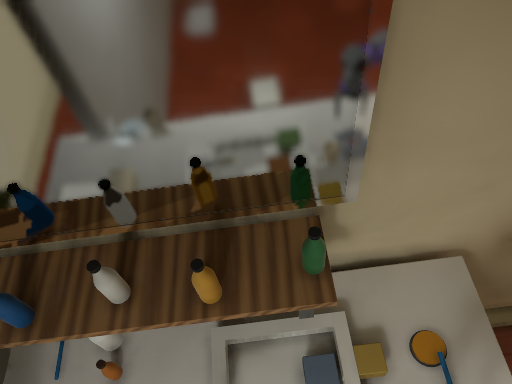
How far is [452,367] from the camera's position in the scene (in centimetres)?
119.1

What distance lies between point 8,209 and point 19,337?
0.335 metres

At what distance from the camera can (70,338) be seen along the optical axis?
40.76 inches

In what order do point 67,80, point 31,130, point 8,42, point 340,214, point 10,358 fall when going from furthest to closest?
point 10,358 → point 340,214 → point 31,130 → point 67,80 → point 8,42

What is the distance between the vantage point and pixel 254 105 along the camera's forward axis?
739mm

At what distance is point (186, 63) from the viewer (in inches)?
25.72

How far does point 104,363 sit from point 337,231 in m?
0.757

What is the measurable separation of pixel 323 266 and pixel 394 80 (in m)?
0.464

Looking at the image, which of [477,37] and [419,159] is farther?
[419,159]

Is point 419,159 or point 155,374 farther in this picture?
point 155,374

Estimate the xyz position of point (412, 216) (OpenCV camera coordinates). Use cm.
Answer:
(45.6, 7.1, 123.6)

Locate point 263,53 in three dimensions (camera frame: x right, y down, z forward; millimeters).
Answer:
(12, -213, 652)

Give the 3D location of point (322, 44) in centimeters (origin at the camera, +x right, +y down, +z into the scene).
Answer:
(10.2, -22.5, 64.9)

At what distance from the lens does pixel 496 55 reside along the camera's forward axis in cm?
77.4

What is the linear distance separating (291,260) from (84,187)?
51.8cm

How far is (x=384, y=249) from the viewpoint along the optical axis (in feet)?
4.596

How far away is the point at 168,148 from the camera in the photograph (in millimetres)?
808

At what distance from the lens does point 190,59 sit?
0.648m

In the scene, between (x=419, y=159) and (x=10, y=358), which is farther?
(x=10, y=358)

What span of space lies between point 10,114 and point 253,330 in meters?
0.861

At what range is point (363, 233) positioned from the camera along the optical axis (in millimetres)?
1294

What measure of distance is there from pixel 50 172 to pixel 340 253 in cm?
91.4

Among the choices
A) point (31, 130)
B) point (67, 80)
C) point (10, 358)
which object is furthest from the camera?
point (10, 358)
